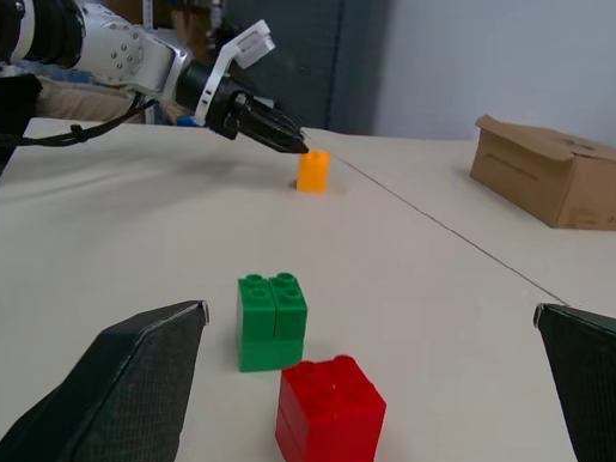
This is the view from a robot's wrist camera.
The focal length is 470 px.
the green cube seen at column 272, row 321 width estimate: 32 millimetres
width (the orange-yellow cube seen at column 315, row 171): 31 millimetres
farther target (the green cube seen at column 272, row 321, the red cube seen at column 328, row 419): The green cube
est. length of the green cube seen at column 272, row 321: 47 millimetres
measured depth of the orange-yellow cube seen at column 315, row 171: 491 millimetres
